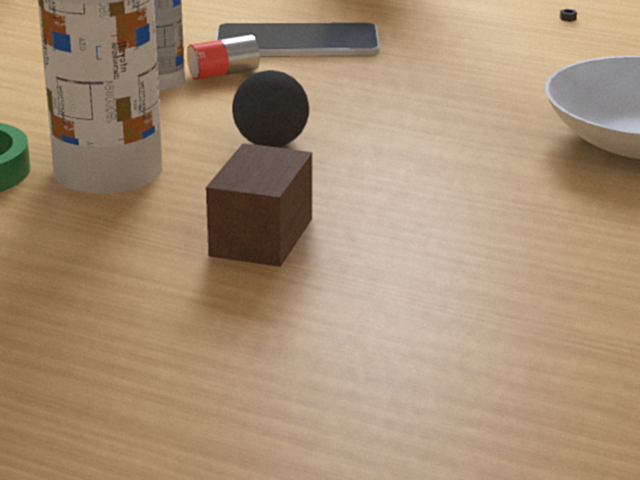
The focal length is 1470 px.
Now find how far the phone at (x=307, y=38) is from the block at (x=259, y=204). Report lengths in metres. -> Roughly 0.45 metres
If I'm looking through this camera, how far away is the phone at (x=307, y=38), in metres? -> Roughly 1.44 metres
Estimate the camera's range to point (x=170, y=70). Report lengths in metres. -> Roughly 1.34 metres
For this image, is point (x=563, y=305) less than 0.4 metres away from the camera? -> Nope
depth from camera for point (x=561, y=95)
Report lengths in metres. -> Roughly 1.26 metres
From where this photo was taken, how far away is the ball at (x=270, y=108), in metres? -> Roughly 1.19 metres
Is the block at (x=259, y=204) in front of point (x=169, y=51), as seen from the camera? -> Yep
